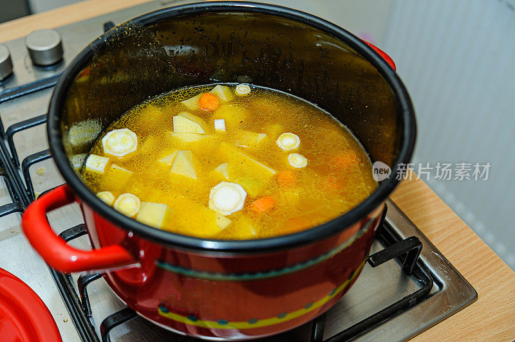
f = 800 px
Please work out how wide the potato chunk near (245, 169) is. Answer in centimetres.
2.4
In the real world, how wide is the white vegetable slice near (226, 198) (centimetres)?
2.8
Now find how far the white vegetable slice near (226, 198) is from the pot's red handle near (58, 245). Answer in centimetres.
15.0
